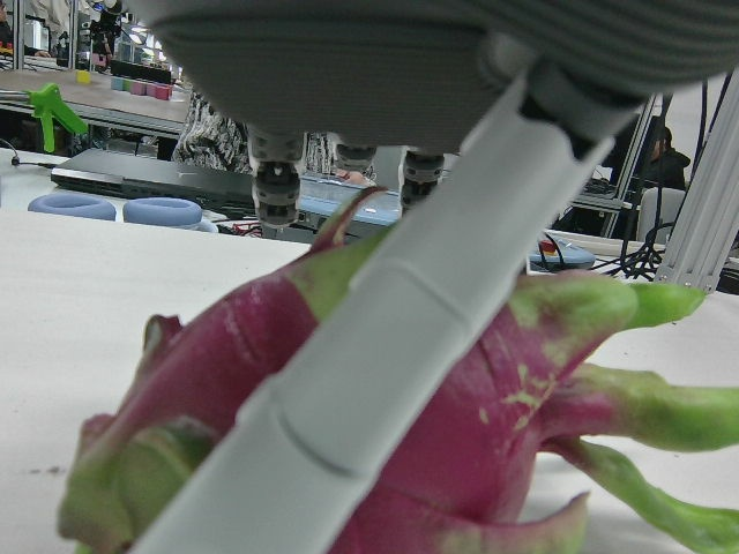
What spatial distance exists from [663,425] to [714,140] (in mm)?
544

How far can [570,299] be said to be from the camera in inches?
5.62

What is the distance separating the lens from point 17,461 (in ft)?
0.60

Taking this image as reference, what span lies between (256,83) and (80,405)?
0.607 feet

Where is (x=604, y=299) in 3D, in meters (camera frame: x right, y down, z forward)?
(0.063, 0.007, 0.145)

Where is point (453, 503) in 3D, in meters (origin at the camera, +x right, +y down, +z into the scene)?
(0.017, 0.048, 0.112)

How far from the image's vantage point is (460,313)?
2.68 inches

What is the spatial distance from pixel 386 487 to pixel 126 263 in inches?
12.63

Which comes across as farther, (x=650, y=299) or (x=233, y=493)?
(x=650, y=299)

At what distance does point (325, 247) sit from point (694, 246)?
0.58 m

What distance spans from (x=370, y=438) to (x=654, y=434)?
5.14 inches

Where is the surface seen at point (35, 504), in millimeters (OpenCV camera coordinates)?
(-106, 73, 167)

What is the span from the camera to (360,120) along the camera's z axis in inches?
3.87

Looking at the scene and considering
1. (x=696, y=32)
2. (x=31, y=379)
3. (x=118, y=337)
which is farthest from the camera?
(x=118, y=337)

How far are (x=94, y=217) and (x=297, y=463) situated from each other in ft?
2.00

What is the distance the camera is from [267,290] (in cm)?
11.7

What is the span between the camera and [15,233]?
382 mm

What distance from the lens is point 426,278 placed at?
2.66 inches

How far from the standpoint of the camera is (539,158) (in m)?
0.07

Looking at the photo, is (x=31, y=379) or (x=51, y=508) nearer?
(x=51, y=508)

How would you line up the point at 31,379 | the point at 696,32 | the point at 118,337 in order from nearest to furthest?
the point at 696,32 → the point at 31,379 → the point at 118,337

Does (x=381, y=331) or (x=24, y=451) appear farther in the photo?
(x=24, y=451)

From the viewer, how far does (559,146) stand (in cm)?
7.1
